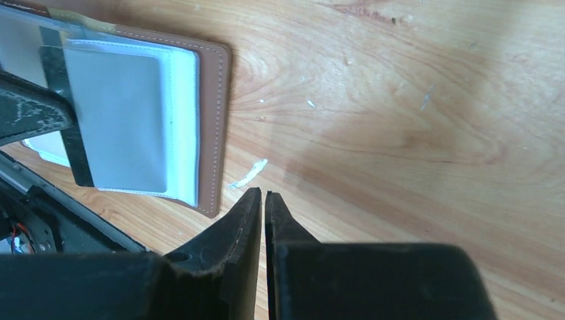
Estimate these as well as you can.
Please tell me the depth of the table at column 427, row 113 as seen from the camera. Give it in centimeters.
About 11.9 centimeters.
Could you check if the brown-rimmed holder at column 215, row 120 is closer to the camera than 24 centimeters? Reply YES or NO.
YES
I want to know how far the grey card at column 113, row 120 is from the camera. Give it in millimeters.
The camera is 168 millimeters from the grey card at column 113, row 120.
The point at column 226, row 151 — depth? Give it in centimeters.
Depth: 17.5 centimeters.
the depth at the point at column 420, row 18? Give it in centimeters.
Roughly 10.9 centimeters from the viewpoint.
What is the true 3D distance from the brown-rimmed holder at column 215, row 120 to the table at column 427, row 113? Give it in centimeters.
It comes to 9.9 centimeters.
